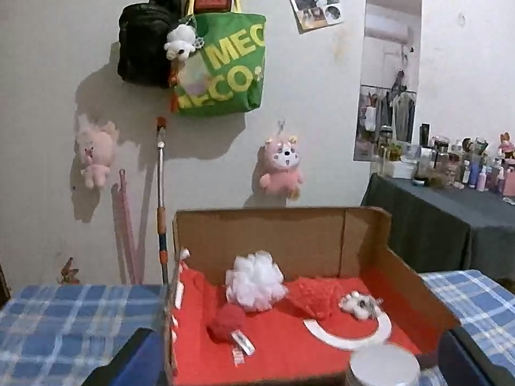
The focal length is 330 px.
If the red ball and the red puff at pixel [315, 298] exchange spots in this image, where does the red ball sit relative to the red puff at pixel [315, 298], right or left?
right

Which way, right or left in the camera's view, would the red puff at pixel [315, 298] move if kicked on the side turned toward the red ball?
right

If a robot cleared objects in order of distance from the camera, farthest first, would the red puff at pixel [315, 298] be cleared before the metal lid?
yes

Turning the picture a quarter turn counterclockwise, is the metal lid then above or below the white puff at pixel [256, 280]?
above

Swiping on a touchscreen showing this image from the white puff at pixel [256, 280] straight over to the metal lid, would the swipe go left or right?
right

